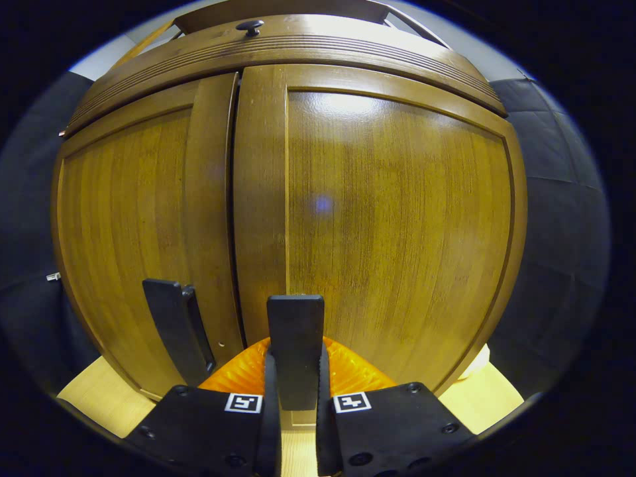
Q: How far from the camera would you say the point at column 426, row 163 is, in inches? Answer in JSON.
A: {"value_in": 5.0}
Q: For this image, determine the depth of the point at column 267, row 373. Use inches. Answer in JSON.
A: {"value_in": 3.2}
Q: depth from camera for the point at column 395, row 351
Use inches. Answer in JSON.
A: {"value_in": 6.2}
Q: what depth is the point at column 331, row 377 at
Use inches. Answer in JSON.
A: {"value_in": 3.1}
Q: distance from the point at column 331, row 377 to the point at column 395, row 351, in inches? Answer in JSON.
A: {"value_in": 4.3}
